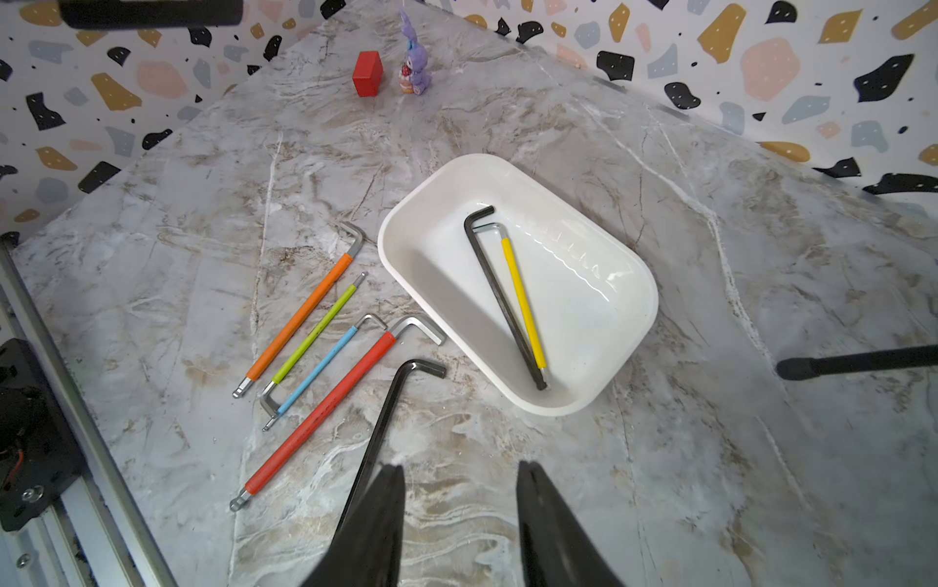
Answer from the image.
Is it a move to the right to line the TCP up with the black hex key? True or false? True
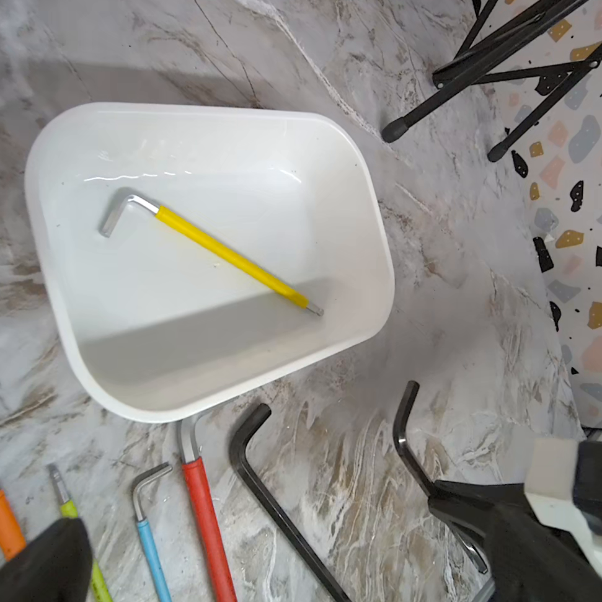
Is it a move to the right to line the TCP up with the yellow hex key located at (229, 254)? True or false? False
